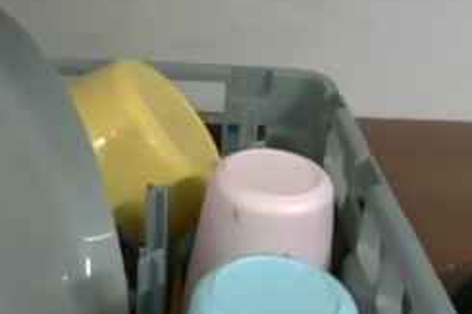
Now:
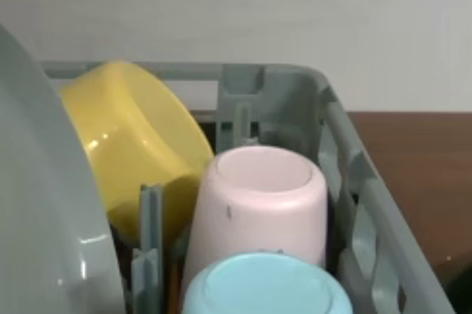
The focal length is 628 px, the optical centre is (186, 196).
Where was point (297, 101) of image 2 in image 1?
[304, 105]
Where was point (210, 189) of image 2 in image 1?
[218, 191]
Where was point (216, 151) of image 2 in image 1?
[223, 152]
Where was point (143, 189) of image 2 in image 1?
[149, 189]
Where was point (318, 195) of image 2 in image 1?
[325, 200]
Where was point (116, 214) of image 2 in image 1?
[122, 213]
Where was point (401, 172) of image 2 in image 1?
[405, 179]
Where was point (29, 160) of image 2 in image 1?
[38, 156]
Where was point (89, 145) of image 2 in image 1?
[97, 143]
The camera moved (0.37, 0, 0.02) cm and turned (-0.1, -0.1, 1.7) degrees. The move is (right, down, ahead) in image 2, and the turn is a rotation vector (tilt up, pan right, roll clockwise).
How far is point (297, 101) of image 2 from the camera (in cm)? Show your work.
Same point in image 1: (304, 105)
Lens distortion: small
With the camera's turn undone = (304, 105) rotated by (0.1, 0.1, -1.7) degrees = (302, 100)
Disparity in x = 302 - 297 = 5 px, too small to triangulate
Estimated depth ≈ 44.5 cm
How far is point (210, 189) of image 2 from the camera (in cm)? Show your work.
Same point in image 1: (218, 191)
Lens distortion: small
With the camera's turn undone = (218, 191) rotated by (0.1, 0.1, -1.7) degrees = (219, 189)
Disparity in x = 219 - 210 = 9 px, too small to triangulate
Estimated depth ≈ 28.2 cm
